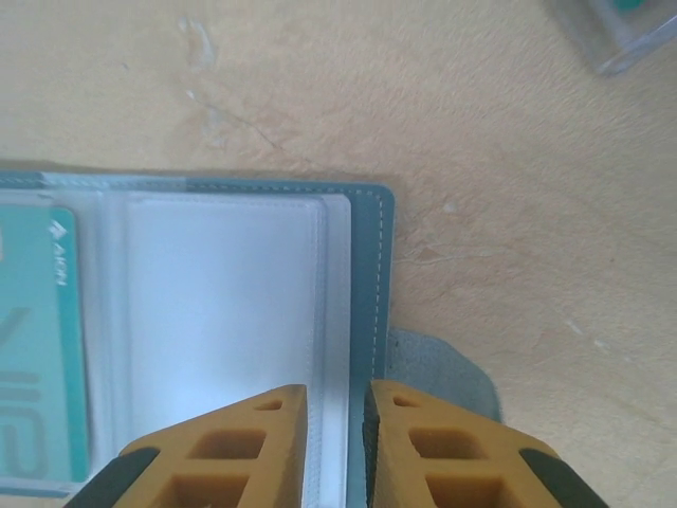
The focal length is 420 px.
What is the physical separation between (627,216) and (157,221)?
0.430ft

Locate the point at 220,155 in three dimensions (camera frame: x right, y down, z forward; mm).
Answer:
(-33, -28, 120)

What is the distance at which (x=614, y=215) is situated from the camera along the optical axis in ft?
0.369

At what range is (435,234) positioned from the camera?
117mm

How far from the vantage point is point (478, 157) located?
11.4 centimetres

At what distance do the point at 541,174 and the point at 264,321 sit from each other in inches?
3.41

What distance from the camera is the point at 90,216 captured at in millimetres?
123

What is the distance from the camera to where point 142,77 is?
118mm

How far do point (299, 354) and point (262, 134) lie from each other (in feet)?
0.207

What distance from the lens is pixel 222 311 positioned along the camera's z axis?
120mm

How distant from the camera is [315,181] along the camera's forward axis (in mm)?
117

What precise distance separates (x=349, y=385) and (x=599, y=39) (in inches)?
4.48

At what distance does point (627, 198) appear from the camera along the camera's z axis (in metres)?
0.112

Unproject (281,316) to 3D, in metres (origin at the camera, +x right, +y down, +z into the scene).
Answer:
(-0.015, 0.019, 0.119)

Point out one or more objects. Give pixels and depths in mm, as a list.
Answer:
- teal card [37,339]: 125 mm
